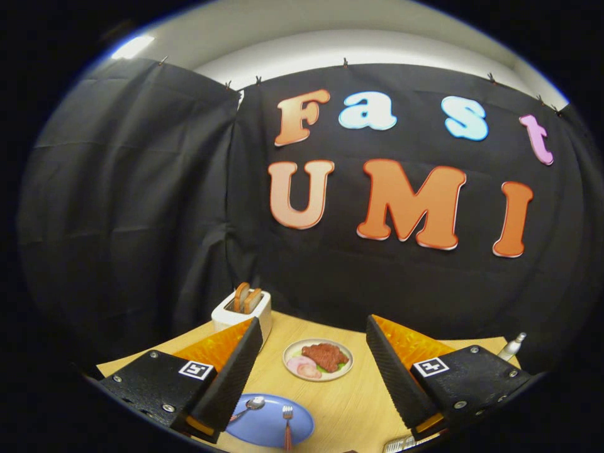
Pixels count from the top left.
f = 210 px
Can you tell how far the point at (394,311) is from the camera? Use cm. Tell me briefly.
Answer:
Along the camera's viewing axis, the point at (394,311) is 66 centimetres out.
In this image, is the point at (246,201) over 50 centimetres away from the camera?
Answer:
Yes.
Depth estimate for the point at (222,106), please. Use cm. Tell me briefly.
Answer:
The estimated depth of the point at (222,106) from the camera is 90 centimetres.
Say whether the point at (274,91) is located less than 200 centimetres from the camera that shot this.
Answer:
Yes.
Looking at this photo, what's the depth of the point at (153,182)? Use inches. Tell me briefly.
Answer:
The z-distance from the camera to the point at (153,182) is 26 inches.
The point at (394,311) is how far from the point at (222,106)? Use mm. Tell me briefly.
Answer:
Going straight from the point at (222,106) to the point at (394,311) covers 1414 millimetres.
